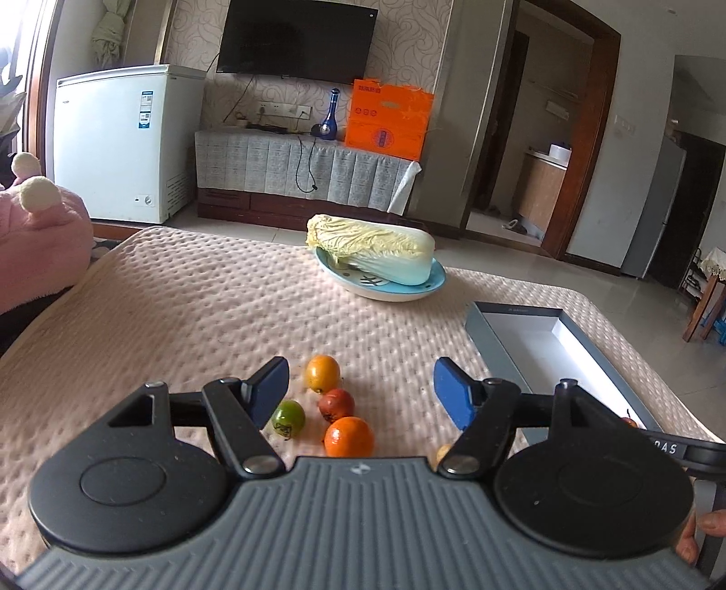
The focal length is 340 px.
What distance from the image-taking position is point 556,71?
266.9 cm

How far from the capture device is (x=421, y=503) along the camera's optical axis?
47 mm

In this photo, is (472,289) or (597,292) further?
(597,292)

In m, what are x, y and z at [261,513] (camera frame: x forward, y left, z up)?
(0.044, 0.016, -0.037)

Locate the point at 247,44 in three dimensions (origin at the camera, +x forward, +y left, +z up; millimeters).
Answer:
(1581, 686, 1446)

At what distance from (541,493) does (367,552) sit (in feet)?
0.106

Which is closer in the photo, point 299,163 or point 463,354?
point 463,354

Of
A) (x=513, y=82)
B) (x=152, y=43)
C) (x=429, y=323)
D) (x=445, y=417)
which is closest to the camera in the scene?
(x=445, y=417)

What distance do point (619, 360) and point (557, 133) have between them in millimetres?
3593

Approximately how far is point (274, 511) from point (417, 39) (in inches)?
90.47

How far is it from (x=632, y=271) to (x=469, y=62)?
256.8 centimetres

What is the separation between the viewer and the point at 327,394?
0.274 metres

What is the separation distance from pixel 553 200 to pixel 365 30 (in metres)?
2.191

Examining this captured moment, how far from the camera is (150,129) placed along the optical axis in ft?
4.240

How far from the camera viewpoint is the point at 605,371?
35.5 cm

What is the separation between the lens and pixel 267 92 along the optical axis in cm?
181.3

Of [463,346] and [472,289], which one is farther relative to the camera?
[472,289]

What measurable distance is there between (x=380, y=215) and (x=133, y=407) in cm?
180.7

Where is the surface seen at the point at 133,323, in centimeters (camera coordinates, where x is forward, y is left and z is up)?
(31.6, 25.5, -4.3)

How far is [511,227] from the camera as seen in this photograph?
2.960 metres

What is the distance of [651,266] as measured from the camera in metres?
2.856

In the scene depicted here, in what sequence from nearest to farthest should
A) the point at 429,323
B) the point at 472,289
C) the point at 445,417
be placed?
the point at 445,417
the point at 429,323
the point at 472,289

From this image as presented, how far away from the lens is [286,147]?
1612 millimetres
